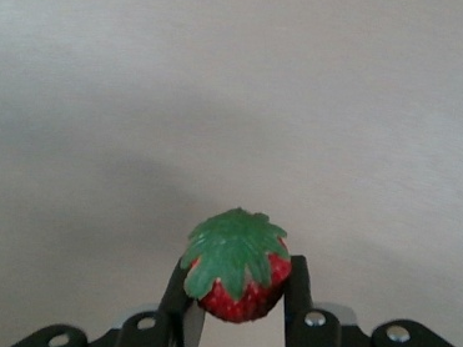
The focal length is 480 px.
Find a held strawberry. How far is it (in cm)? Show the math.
Pixel: (236, 267)
Opposite edges: (212, 314), (259, 213)
Span in the image = √((259 − 212)² + (314 − 213)²) = 111 px
True span ≈ 3.4 cm
Distance = focal length × true span ÷ span in the image = 480 × 3.4 ÷ 111 = 14.7 cm
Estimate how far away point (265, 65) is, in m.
0.24
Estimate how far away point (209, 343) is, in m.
0.24
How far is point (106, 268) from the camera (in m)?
0.24
